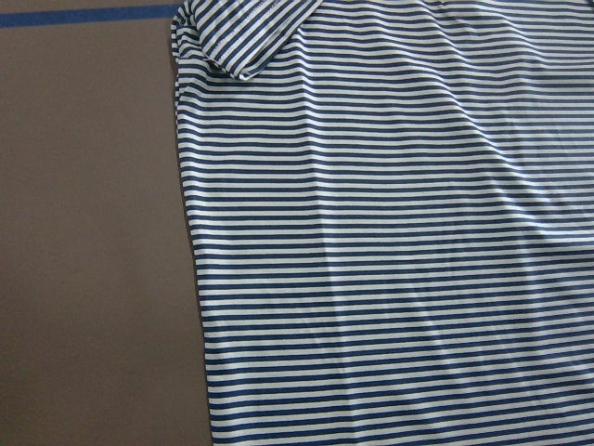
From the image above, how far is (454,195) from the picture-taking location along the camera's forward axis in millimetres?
297

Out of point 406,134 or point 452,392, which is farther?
point 406,134

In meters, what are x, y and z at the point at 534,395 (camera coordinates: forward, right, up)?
(0.280, 0.154, -0.110)

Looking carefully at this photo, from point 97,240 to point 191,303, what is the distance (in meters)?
0.067

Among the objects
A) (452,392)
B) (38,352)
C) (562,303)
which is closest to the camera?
(38,352)

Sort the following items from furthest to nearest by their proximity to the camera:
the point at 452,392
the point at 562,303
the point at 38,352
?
1. the point at 562,303
2. the point at 452,392
3. the point at 38,352

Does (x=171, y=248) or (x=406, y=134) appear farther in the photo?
(x=406, y=134)

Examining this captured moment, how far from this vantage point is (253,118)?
0.287 meters

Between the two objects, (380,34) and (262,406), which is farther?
(380,34)

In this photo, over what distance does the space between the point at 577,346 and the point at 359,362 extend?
0.154 meters

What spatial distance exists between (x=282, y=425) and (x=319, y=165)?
0.161m

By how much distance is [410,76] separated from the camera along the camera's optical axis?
1.008 feet

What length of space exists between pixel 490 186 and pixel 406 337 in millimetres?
121

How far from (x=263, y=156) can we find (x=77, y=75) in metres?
0.127

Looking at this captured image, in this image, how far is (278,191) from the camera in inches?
10.99

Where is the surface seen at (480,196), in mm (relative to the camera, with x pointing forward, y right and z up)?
(299, 127, 20)

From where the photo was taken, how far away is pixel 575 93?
0.331m

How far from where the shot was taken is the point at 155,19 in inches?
11.41

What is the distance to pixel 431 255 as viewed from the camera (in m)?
0.286

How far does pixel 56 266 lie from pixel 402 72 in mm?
258

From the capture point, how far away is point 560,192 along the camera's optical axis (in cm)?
31.2

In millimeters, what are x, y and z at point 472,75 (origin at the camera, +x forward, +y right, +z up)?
(318, 129, 110)

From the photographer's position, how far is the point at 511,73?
1.057 ft
